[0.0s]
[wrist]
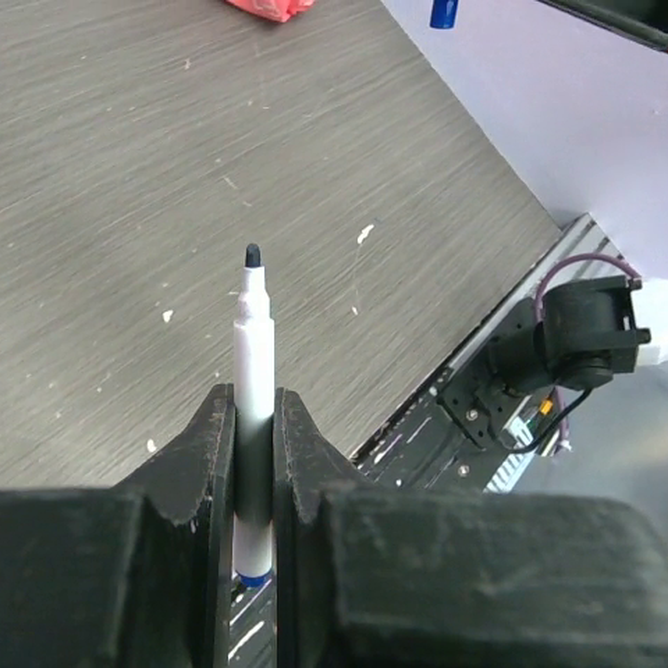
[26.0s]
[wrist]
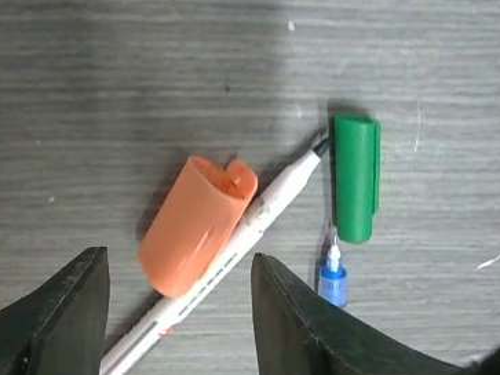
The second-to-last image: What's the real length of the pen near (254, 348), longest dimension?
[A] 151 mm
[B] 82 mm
B

